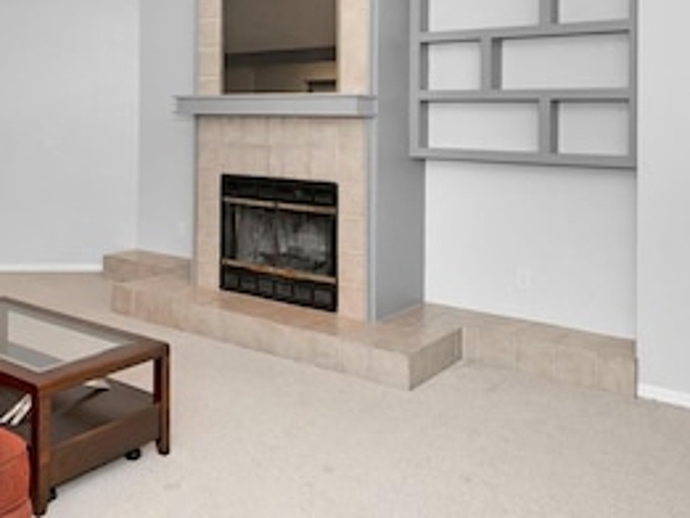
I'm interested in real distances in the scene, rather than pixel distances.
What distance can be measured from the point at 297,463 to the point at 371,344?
1.12 metres

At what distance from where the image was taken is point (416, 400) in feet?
12.7

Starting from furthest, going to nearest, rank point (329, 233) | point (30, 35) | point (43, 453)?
point (30, 35), point (329, 233), point (43, 453)

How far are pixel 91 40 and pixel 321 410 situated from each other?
13.0 feet

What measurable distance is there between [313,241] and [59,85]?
9.44ft

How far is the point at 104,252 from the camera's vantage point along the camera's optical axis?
21.1 ft

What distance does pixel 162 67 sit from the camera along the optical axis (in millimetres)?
5989

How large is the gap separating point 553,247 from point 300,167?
1.43m

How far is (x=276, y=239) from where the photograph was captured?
16.2 feet

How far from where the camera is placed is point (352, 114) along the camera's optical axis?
4.43 meters

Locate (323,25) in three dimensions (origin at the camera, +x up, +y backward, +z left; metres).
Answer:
(1.35, -4.55, 0.13)

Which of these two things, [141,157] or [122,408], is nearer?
[122,408]

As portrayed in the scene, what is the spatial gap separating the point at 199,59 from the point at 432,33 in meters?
1.50

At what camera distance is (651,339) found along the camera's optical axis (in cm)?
402

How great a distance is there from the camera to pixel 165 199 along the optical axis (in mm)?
6172

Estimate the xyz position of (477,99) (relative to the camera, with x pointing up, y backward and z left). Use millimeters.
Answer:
(866, -4405, -684)

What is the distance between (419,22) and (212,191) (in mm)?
1645

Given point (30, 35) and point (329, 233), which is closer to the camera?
point (329, 233)

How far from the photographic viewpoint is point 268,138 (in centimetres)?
483

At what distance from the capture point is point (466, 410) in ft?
12.4

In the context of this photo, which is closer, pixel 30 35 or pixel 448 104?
pixel 448 104

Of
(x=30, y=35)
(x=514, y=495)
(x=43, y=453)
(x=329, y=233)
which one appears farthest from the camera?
(x=30, y=35)

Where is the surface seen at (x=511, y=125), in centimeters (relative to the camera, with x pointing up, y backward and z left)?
(74, -456, -88)
